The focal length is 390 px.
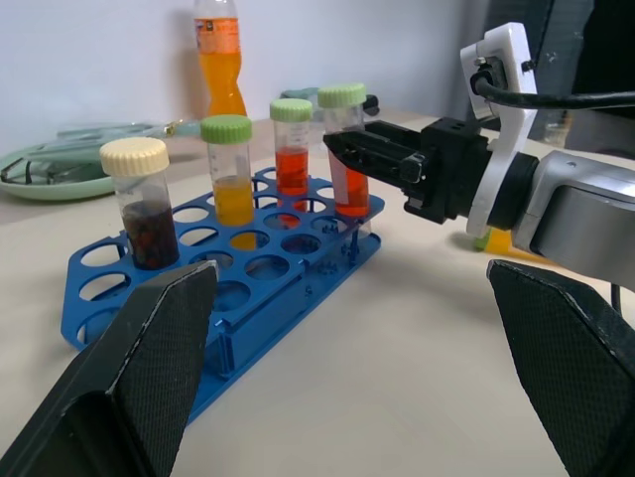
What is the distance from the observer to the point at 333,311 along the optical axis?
0.278m

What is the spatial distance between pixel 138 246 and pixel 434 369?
191 mm

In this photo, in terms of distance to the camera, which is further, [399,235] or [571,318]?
[399,235]

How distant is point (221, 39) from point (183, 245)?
0.406 metres

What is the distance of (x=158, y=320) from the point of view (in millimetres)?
69

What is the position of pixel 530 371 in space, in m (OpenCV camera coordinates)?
(0.046, 0.028, 0.084)

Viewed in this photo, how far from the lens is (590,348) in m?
0.065

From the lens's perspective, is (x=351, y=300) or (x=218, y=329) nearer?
(x=218, y=329)

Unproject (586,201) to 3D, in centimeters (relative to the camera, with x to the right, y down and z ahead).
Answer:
(13.5, -2.0, 19.4)

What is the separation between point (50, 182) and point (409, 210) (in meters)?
0.407

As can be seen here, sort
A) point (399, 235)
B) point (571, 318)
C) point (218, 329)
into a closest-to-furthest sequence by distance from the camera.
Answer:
1. point (571, 318)
2. point (218, 329)
3. point (399, 235)

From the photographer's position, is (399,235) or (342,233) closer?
(342,233)

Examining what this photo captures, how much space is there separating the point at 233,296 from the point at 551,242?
0.182 meters

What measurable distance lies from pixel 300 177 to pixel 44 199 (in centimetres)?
30.1

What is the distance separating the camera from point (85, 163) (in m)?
0.445

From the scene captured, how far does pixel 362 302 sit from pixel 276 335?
0.233 ft

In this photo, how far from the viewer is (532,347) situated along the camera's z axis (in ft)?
0.271

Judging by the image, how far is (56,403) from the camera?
5.5 centimetres

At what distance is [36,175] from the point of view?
44.1cm

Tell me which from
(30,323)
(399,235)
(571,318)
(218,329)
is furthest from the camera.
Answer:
(399,235)

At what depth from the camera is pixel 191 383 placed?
0.082 m

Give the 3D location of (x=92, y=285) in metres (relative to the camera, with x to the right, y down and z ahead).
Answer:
(-0.149, 0.030, 0.260)

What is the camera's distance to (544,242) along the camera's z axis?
0.712ft
